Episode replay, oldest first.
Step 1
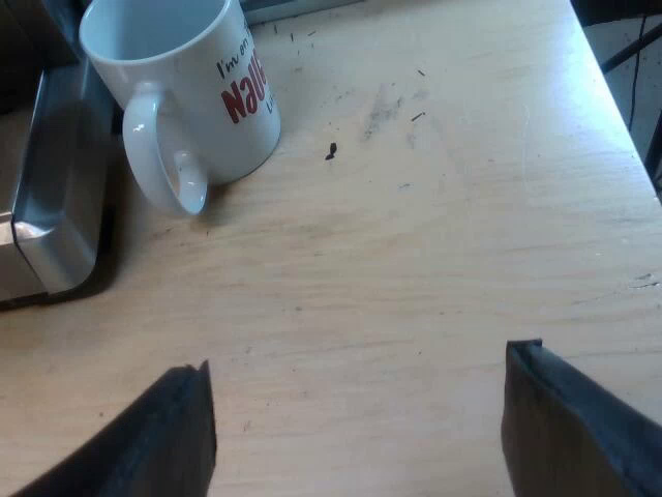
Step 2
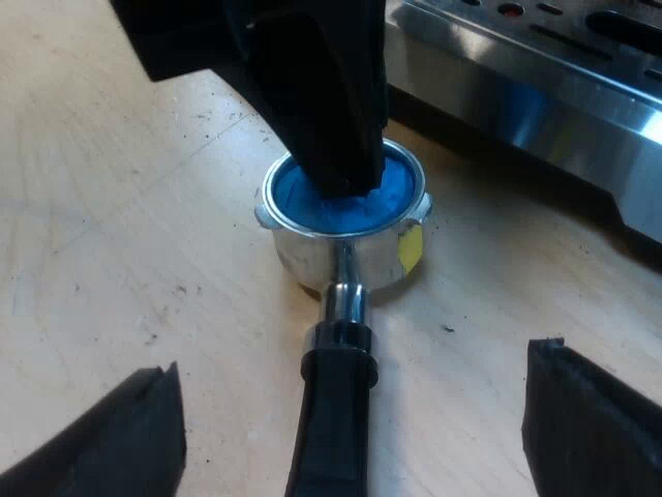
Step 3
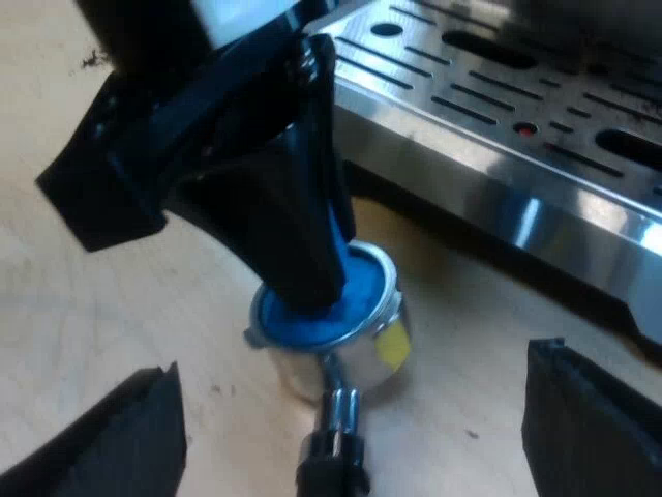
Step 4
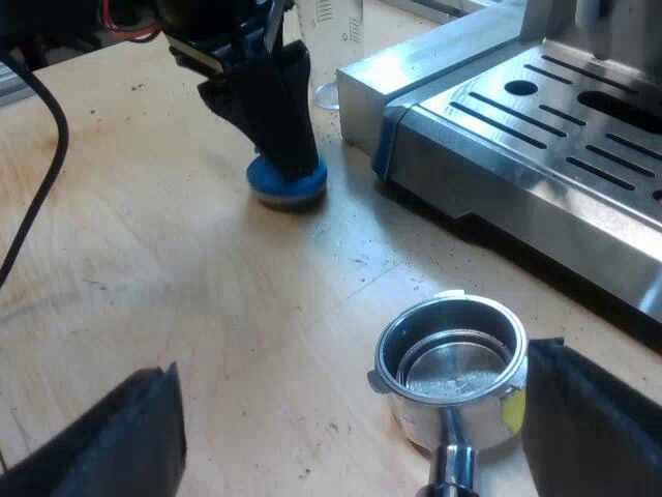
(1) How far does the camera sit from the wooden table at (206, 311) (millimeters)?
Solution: 332mm
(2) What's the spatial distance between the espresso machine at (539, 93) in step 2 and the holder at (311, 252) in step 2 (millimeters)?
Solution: 107mm
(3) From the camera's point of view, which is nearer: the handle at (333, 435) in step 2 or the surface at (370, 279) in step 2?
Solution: the handle at (333, 435) in step 2
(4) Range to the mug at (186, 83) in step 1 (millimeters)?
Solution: 312mm
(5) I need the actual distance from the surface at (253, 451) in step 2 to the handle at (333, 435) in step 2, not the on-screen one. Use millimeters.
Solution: 38mm
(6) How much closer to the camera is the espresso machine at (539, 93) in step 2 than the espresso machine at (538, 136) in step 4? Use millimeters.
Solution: 85mm
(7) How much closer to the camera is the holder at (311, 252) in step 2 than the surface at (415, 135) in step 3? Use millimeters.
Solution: 70mm
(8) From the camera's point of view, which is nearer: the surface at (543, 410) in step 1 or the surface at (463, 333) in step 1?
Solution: the surface at (543, 410) in step 1
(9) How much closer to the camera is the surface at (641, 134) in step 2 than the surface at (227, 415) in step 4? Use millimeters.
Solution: 57mm
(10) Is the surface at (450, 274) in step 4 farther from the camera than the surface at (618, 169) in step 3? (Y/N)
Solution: Y
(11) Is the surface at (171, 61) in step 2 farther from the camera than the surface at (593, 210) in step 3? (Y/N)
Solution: N
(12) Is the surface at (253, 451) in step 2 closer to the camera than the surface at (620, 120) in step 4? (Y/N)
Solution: Y
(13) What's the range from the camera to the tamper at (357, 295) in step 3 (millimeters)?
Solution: 236mm
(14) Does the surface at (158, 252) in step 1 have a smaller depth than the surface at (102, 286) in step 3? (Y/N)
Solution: N
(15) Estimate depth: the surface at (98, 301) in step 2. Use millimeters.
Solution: 248mm
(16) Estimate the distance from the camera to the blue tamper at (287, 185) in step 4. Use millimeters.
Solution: 374mm
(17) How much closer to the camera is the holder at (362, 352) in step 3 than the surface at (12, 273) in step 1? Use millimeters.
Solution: 97mm
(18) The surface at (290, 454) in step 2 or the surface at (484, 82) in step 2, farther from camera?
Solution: the surface at (484, 82) in step 2
